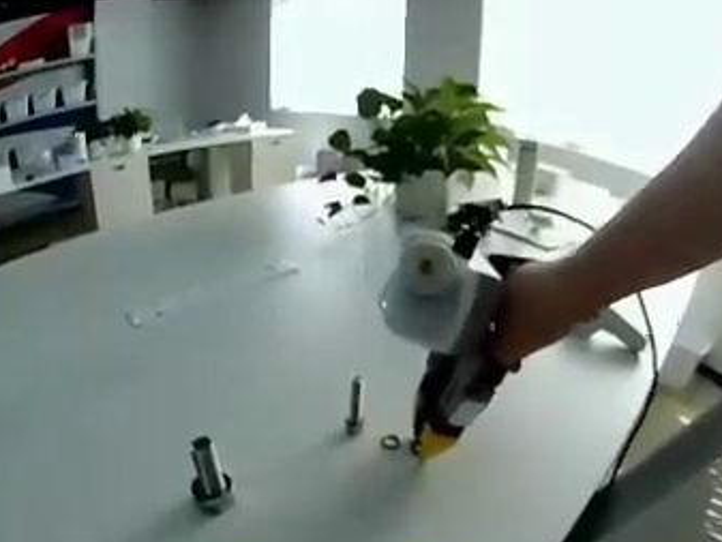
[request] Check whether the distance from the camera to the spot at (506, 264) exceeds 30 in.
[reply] no
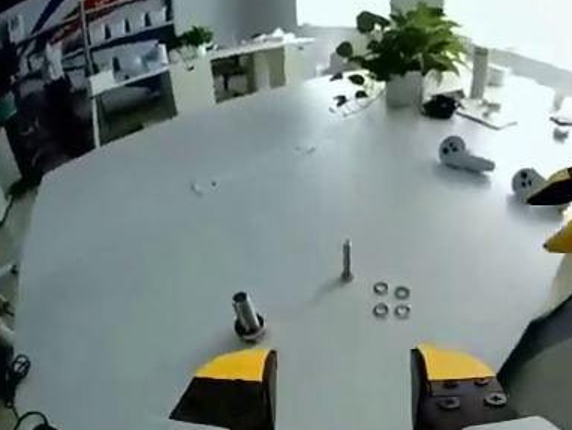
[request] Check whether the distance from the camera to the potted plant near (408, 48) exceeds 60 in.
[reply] no
